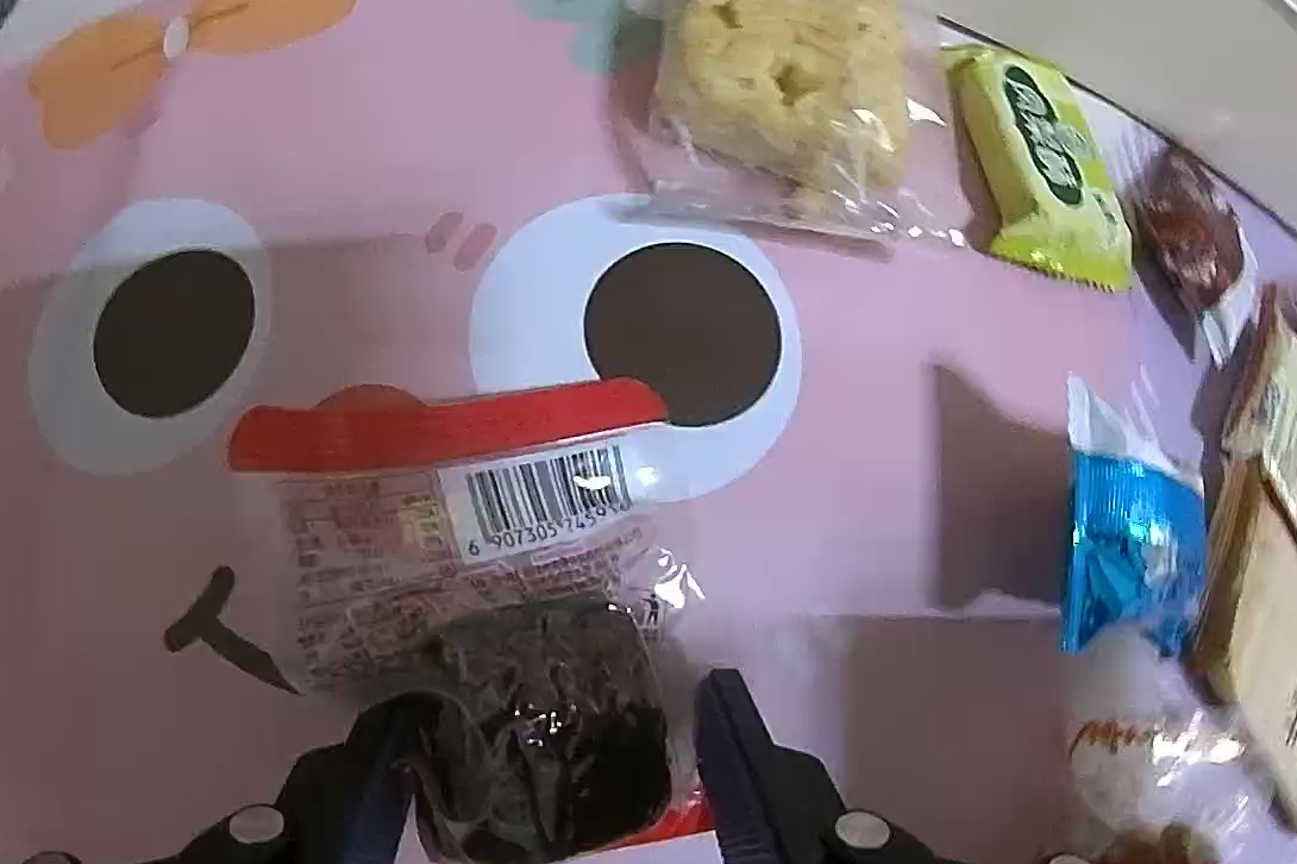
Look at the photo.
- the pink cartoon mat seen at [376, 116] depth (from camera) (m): 0.15
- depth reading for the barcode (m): 0.13
